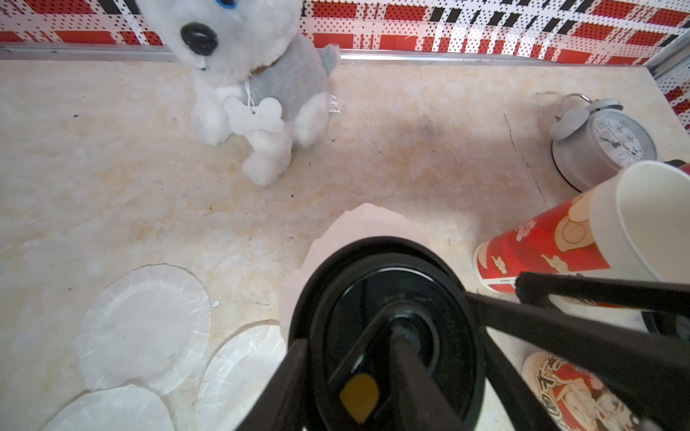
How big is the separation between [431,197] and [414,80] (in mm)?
191

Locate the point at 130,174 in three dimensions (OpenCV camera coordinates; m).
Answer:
(-0.259, -0.042, 0.288)

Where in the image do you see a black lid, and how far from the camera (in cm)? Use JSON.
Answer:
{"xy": [385, 291], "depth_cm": 9.9}

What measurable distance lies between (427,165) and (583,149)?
0.721 ft

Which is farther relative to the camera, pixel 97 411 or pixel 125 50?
pixel 125 50

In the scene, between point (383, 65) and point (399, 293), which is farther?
point (383, 65)

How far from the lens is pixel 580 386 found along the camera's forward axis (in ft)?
0.69

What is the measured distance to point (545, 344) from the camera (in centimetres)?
8.0

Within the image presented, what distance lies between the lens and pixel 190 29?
15.3cm

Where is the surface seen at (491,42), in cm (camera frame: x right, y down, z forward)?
(26.9, -30.0, 45.5)

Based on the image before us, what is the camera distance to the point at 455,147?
0.36 metres

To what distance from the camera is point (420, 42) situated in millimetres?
443

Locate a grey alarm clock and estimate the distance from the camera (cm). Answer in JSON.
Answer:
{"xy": [604, 142], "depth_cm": 33.3}

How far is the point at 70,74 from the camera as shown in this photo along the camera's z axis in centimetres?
31.9

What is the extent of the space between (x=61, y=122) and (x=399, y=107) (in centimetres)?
44.0

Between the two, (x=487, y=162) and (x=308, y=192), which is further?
(x=487, y=162)

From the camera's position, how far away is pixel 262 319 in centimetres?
25.8

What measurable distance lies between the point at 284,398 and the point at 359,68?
0.42 metres

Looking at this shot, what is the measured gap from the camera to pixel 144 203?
280 millimetres
